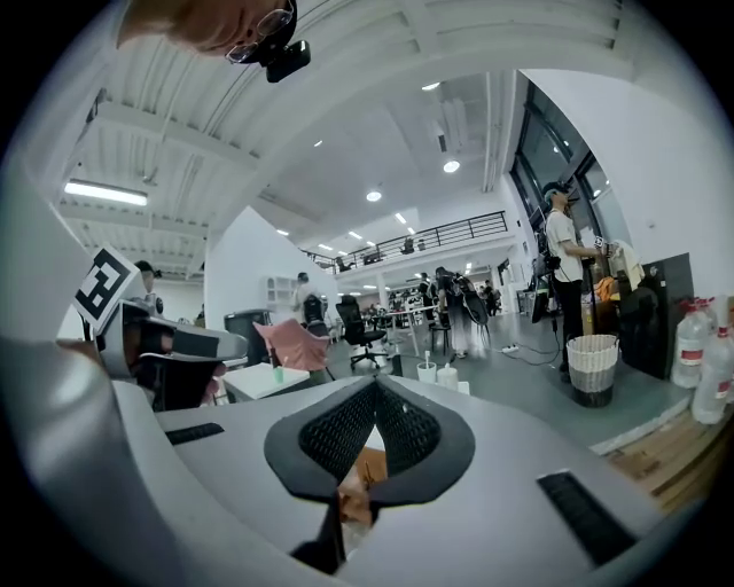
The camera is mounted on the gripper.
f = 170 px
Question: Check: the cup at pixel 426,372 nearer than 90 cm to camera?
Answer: Yes.

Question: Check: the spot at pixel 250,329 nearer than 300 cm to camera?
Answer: Yes.

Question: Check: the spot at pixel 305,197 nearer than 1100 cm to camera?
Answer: Yes.

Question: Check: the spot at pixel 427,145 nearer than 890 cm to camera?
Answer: Yes.

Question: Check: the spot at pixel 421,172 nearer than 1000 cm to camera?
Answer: Yes.

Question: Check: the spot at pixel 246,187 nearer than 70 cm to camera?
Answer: No.

